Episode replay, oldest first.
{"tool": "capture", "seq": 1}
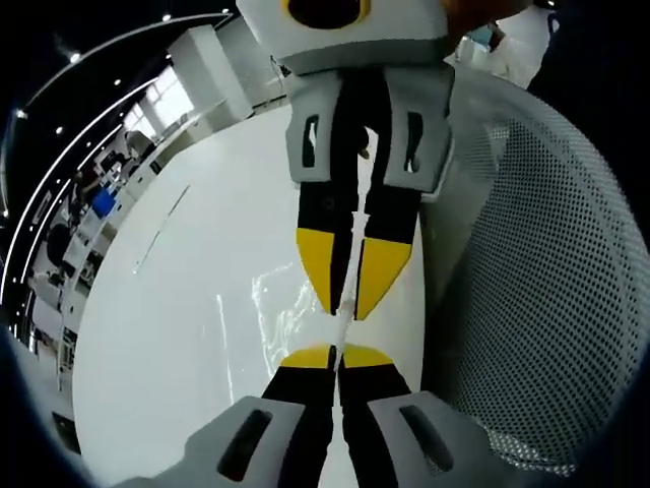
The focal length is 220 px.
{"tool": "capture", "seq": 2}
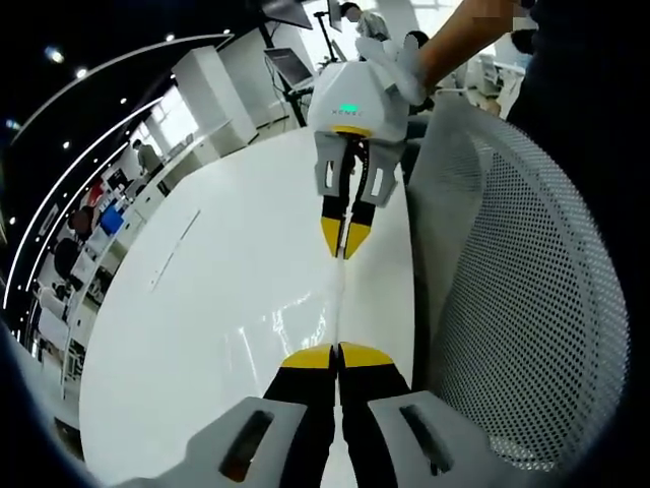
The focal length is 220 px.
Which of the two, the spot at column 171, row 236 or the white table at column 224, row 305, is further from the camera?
spot at column 171, row 236
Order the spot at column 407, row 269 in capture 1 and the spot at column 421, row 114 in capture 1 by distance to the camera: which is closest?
spot at column 421, row 114 in capture 1
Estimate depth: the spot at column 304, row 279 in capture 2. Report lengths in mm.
288
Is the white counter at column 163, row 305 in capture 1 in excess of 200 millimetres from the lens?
Yes.
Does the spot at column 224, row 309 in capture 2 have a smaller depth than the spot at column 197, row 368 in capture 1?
No.
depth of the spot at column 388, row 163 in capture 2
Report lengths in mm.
180
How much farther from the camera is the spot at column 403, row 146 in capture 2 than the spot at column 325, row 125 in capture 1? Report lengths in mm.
78
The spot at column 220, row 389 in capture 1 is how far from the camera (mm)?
169
